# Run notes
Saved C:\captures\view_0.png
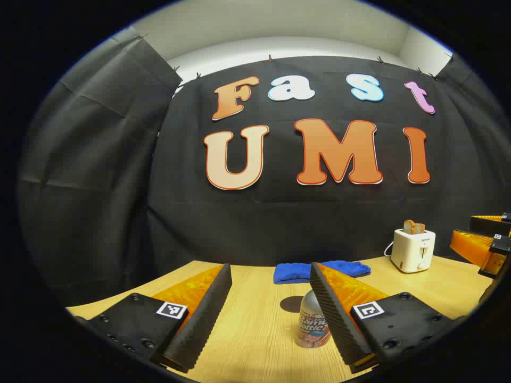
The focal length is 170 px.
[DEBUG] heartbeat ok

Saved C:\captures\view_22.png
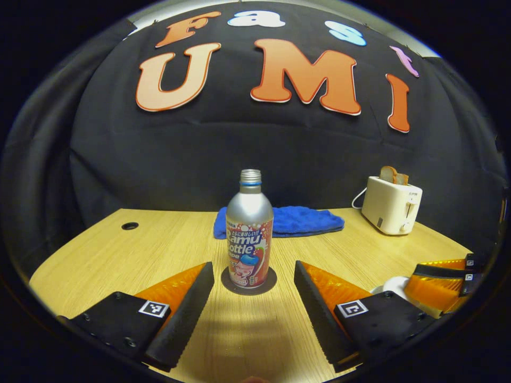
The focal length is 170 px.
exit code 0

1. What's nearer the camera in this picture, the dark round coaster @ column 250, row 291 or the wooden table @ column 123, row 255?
the dark round coaster
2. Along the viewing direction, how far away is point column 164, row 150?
423 millimetres
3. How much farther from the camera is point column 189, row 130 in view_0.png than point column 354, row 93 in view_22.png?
411 millimetres
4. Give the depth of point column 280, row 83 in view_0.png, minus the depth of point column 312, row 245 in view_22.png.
382 millimetres
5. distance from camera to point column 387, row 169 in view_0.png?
530 millimetres
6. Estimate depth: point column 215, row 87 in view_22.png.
382 millimetres
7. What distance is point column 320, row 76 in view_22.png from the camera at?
378 millimetres
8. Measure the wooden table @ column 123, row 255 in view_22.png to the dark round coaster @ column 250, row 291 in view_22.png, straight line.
255 millimetres
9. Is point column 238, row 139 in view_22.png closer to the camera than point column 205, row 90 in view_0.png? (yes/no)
yes
